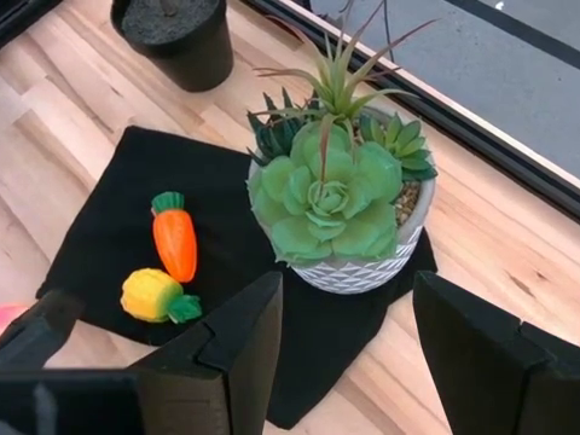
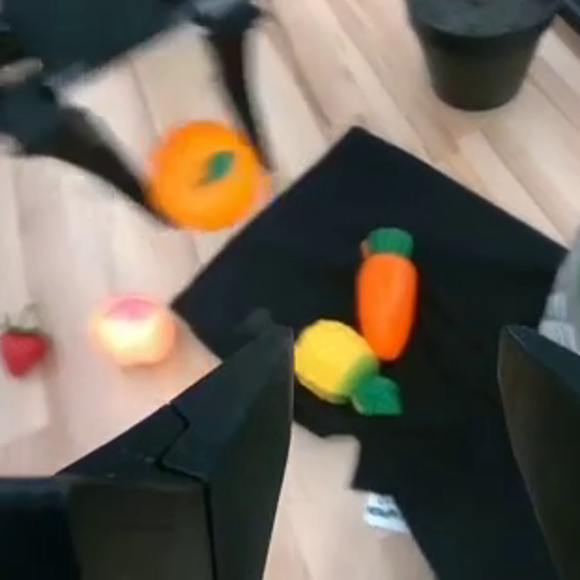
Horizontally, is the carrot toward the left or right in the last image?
right

